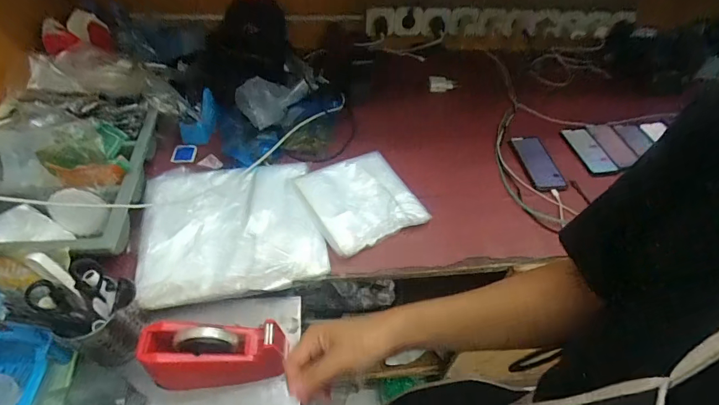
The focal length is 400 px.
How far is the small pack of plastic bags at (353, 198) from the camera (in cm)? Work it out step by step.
Opposite edges: (317, 226), (407, 186)
Actual size ≈ 20.3 cm
Apparent size = √((407 − 317)² + (226 − 186)²) = 98 px
Distance from the camera = focal length × actual size ÷ apparent size = 400 × 20.3 ÷ 98 = 82.9 cm
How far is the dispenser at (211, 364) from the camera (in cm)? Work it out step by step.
Opposite edges: (135, 354), (287, 352)
Actual size ≈ 23.3 cm
Apparent size = √((287 − 135)² + (354 − 352)²) = 152 px
Distance from the camera = focal length × actual size ÷ apparent size = 400 × 23.3 ÷ 152 = 61.3 cm
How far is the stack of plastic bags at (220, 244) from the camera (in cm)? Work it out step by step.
Opposite edges: (139, 242), (326, 242)
Actual size ≈ 36.0 cm
Apparent size = 326 − 139 = 187 px
Distance from the camera = focal length × actual size ÷ apparent size = 400 × 36.0 ÷ 187 = 77.0 cm
